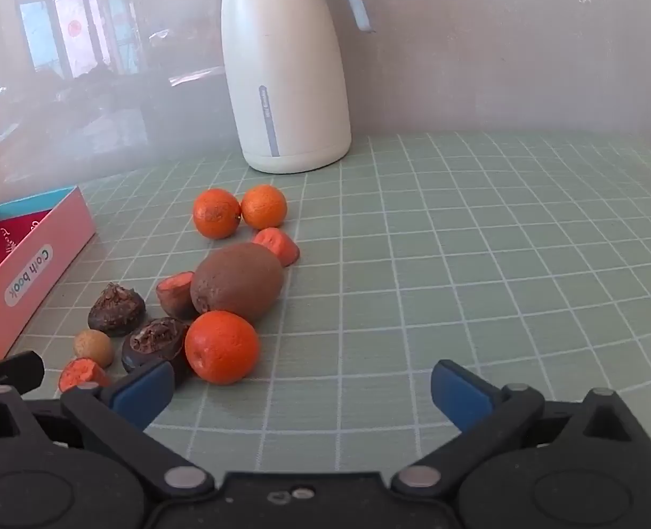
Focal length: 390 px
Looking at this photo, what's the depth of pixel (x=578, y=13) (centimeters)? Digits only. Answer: 37.6
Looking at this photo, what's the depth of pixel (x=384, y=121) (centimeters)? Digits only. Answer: 49.6
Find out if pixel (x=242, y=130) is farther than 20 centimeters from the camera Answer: Yep.
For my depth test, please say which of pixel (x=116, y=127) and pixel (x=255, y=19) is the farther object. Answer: pixel (x=116, y=127)
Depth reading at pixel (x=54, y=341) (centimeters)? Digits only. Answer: 24.7
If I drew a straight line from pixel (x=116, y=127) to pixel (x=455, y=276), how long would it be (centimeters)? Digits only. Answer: 52.1
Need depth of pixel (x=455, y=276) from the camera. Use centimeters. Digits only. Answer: 25.7
